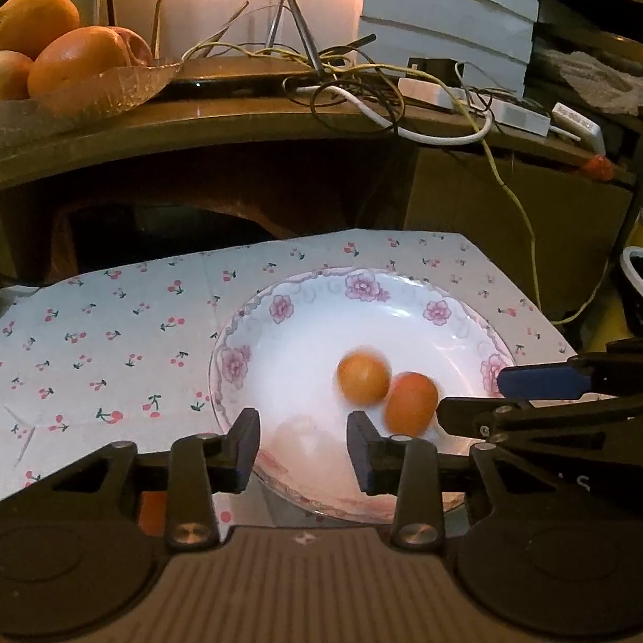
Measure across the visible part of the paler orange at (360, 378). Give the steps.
Real size: about 3.1 cm
Edge pixels: (336, 378), (391, 378)
Size in the image = 391 - 336 = 55 px
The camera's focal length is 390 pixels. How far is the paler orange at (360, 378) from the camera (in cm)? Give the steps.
Distance = focal length * real size / size in the image = 390 * 3.1 / 55 = 22.0 cm
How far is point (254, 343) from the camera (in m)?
0.23
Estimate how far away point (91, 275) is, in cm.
30.2
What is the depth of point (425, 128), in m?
0.31
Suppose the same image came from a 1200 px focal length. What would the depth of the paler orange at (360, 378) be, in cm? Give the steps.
Distance = focal length * real size / size in the image = 1200 * 3.1 / 55 = 67.6 cm
